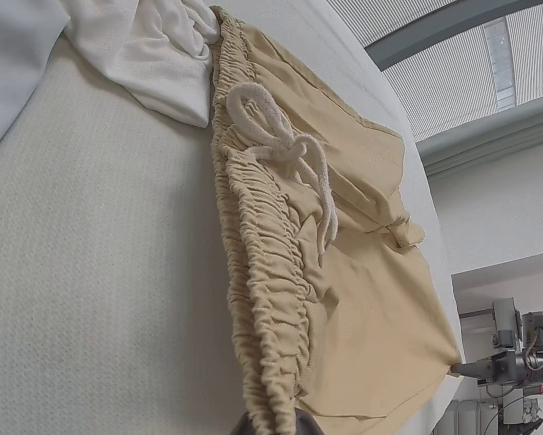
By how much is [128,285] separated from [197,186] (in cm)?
7.2

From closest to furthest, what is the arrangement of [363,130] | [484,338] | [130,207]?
[130,207] → [363,130] → [484,338]

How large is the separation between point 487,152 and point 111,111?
7.323ft

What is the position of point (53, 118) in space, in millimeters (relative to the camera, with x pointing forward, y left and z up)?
(104, 102, 52)

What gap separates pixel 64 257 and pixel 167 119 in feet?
0.336

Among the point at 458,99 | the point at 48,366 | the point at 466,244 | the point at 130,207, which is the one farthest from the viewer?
the point at 466,244

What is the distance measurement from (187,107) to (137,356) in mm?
141

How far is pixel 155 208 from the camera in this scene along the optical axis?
12.9 centimetres

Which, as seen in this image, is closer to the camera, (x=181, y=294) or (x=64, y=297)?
(x=64, y=297)

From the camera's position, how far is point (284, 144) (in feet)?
0.477

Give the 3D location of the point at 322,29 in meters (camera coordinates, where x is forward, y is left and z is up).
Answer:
(0.541, -0.112, 0.423)

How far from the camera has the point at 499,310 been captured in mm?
1683

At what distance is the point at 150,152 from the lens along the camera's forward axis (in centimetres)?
13.9

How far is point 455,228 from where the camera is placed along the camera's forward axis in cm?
175.4

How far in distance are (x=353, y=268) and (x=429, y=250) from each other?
480 millimetres

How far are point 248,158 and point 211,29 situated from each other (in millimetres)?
142

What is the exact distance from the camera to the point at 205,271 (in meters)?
0.137

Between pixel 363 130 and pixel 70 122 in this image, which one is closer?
pixel 70 122

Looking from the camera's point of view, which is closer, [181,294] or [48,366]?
[48,366]

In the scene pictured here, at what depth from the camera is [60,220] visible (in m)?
0.093

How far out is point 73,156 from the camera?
106mm

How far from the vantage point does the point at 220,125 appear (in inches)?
5.94

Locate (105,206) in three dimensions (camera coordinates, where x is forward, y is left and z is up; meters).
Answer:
(0.109, 0.074, 0.007)
